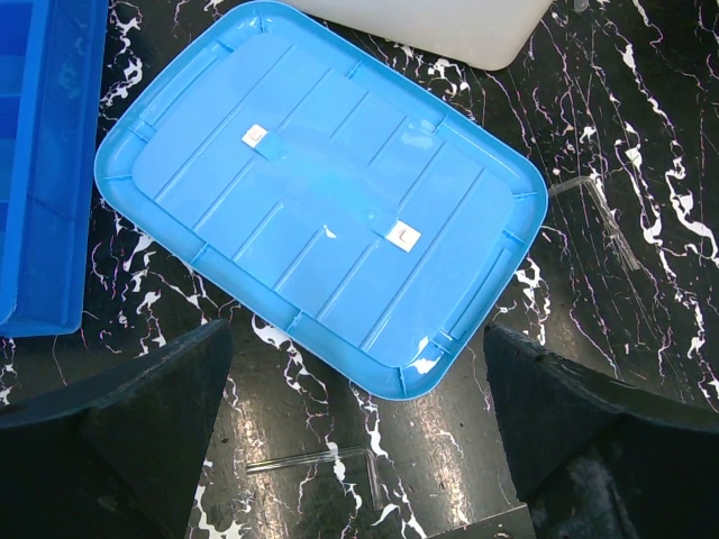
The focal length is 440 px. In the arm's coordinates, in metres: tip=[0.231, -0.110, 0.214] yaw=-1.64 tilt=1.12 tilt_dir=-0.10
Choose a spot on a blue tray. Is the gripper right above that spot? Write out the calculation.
Blue tray: pixel (45, 168)
Where the gripper would land: (341, 362)
Gap right in the image ~ -0.214 m
Gap up in the image ~ 0.129 m
Image right, in the arm's axes = (cos(yaw), sin(yaw)) = (cos(-1.64), sin(-1.64)) = (-0.069, -0.998)
Image up, in the arm's axes = (-sin(yaw), cos(yaw)) = (0.998, -0.069)
Move = gap right * image right + gap up * image up = -0.214 * (-0.069, -0.998) + 0.129 * (0.998, -0.069) = (0.144, 0.205) m
Target = tip + move = (0.231, -0.110) + (0.144, 0.205) = (0.375, 0.095) m
Length of the move = sqrt(0.144**2 + 0.205**2) = 0.251 m
Lined up (within 0.02 m)? 0.251 >= 0.02, so no
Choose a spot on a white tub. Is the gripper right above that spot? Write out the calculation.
White tub: pixel (438, 23)
Where the gripper would land: (341, 362)
Gap right in the image ~ 0.077 m
Gap up in the image ~ 0.283 m
Image right, in the arm's axes = (cos(yaw), sin(yaw)) = (cos(-1.64), sin(-1.64)) = (-0.069, -0.998)
Image up, in the arm's axes = (-sin(yaw), cos(yaw)) = (0.998, -0.069)
Move = gap right * image right + gap up * image up = 0.077 * (-0.069, -0.998) + 0.283 * (0.998, -0.069) = (0.277, -0.096) m
Target = tip + move = (0.231, -0.110) + (0.277, -0.096) = (0.508, -0.206) m
Length of the move = sqrt(0.277**2 + (-0.096)**2) = 0.293 m
Lined up (within 0.02 m)? 0.293 >= 0.02, so no
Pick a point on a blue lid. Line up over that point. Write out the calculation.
Blue lid: pixel (327, 215)
Where the gripper would land: (341, 362)
Gap right in the image ~ -0.013 m
Gap up in the image ~ 0.120 m
Image right, in the arm's axes = (cos(yaw), sin(yaw)) = (cos(-1.64), sin(-1.64)) = (-0.069, -0.998)
Image up, in the arm's axes = (-sin(yaw), cos(yaw)) = (0.998, -0.069)
Move = gap right * image right + gap up * image up = -0.013 * (-0.069, -0.998) + 0.120 * (0.998, -0.069) = (0.121, 0.005) m
Target = tip + move = (0.231, -0.110) + (0.121, 0.005) = (0.352, -0.105) m
Length of the move = sqrt(0.121**2 + 0.005**2) = 0.121 m
Lined up to begin with (within 0.02 m)? 0.121 >= 0.02, so no
